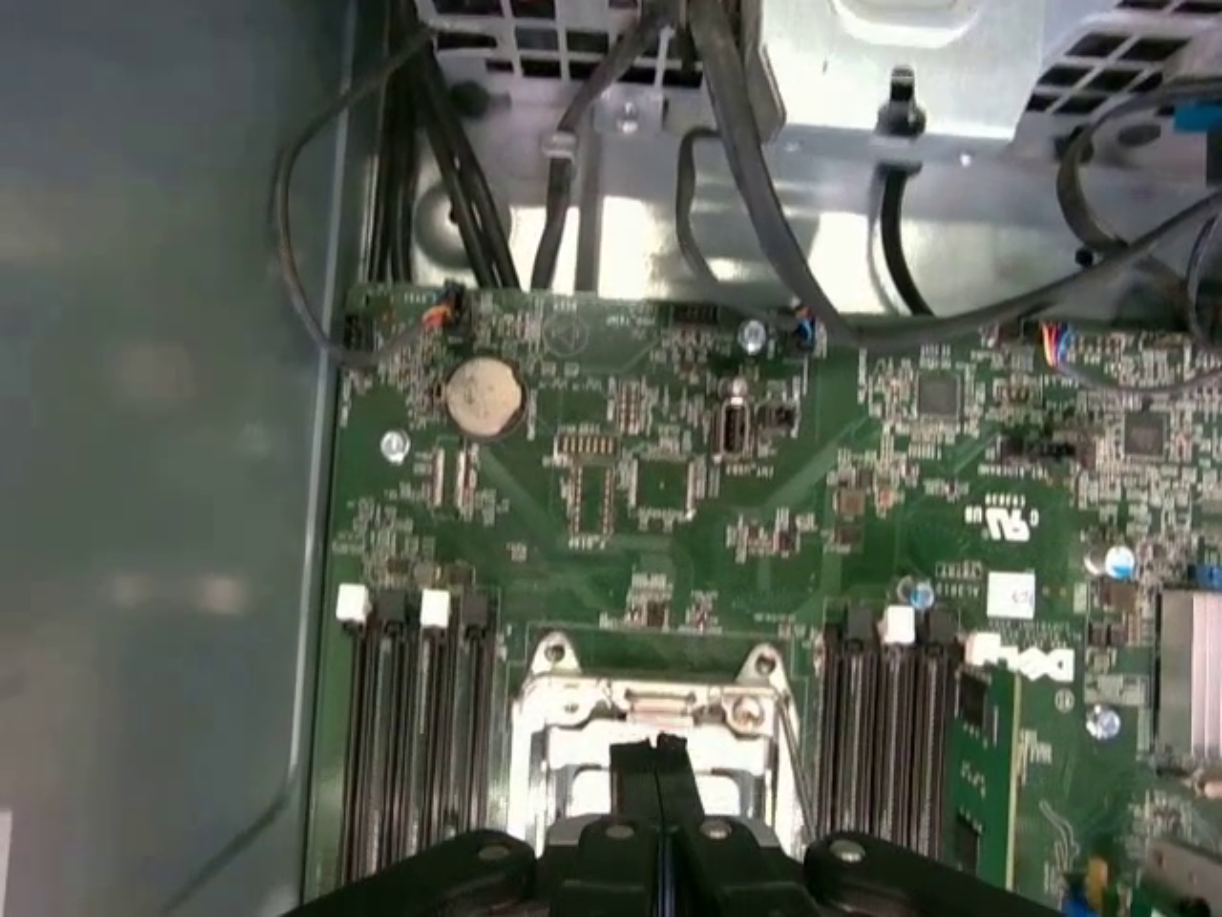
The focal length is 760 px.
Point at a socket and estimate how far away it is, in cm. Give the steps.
Position in the image: (659, 717)
Edge pixels: (509, 740), (798, 744)
Apparent size = √((798 - 509)² + (744 - 740)²) = 289 px
Actual size ≈ 7.6 cm
Depth = focal length × actual size / apparent size = 760 × 7.6 / 289 = 20.0 cm
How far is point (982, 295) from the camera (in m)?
0.221
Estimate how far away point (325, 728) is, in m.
0.198
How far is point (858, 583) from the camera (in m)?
0.203
